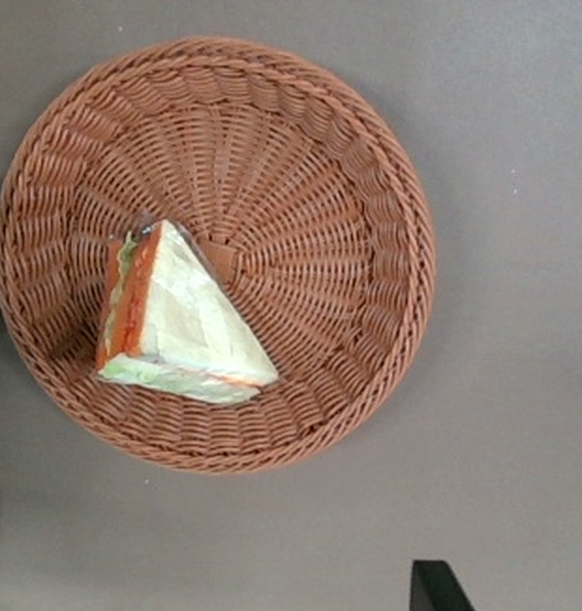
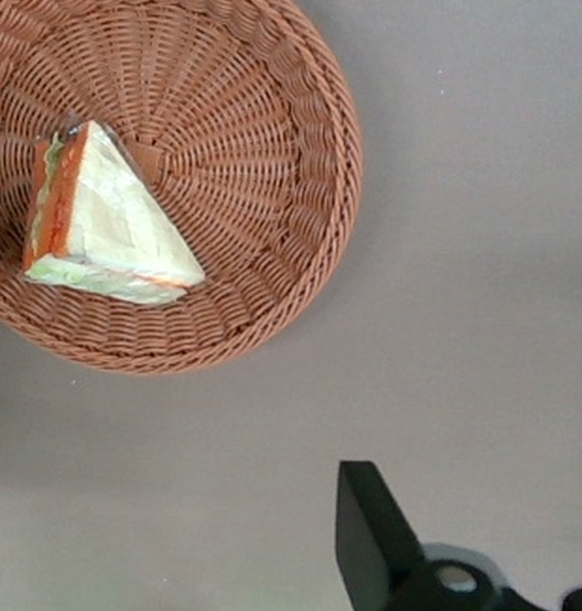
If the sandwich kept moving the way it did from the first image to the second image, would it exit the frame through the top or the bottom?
the top
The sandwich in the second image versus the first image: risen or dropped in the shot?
risen
